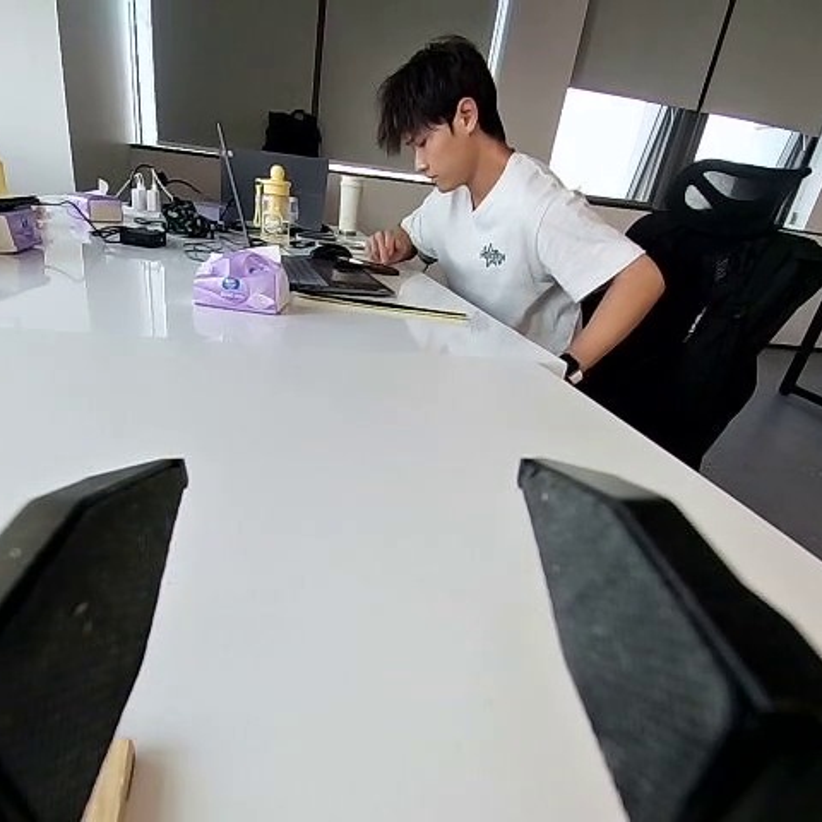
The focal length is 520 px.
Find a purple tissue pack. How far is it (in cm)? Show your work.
Location: (240, 281)
Edges: (194, 280), (286, 280)
Apparent size = 286 - 194 = 92 px
Physical size: about 12.4 cm
Depth = focal length * physical size / apparent size = 520 * 12.4 / 92 = 70.1 cm
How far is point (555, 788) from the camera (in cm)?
17.6
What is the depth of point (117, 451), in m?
0.34
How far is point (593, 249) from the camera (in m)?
0.90
